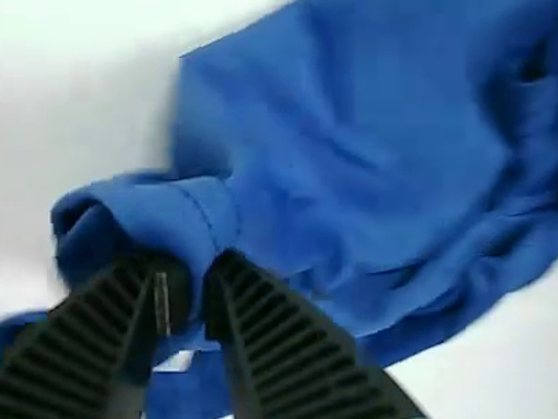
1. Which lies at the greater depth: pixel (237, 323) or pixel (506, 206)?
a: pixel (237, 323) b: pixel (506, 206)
b: pixel (506, 206)
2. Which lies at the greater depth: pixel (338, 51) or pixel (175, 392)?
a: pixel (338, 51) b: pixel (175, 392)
b: pixel (175, 392)
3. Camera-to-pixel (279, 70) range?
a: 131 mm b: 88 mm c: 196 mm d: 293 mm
c: 196 mm
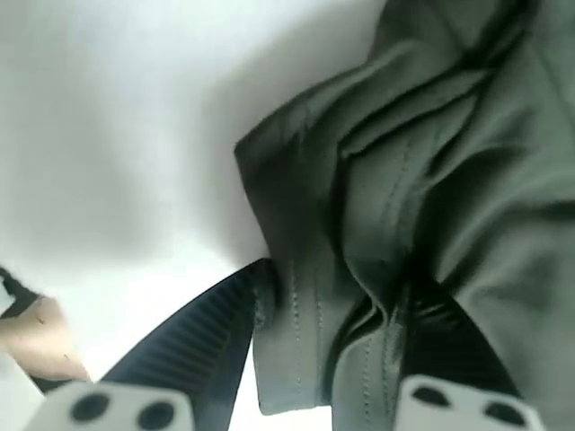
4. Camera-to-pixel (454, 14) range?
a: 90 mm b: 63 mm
a: 90 mm
